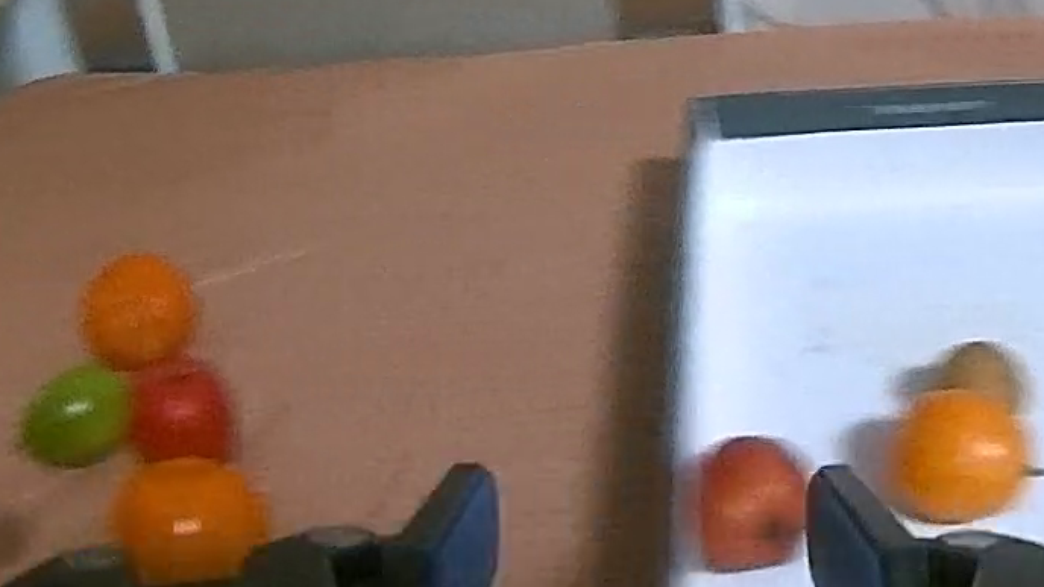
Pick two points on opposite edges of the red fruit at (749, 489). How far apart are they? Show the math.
Physical span ≈ 3.1 cm
Edge pixels: (749, 436), (749, 571)
Span in pixels = 571 - 436 = 135 px
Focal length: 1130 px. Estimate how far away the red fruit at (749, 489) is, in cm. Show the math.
Depth = focal length · physical span / span in pixels = 1130 · 3.1 / 135 = 25.9 cm
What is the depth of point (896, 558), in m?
0.102
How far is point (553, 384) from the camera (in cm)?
32.6
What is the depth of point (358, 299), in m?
0.370
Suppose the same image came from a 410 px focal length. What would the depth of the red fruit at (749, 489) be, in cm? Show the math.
Depth = focal length · physical span / span in pixels = 410 · 3.1 / 135 = 9.4 cm
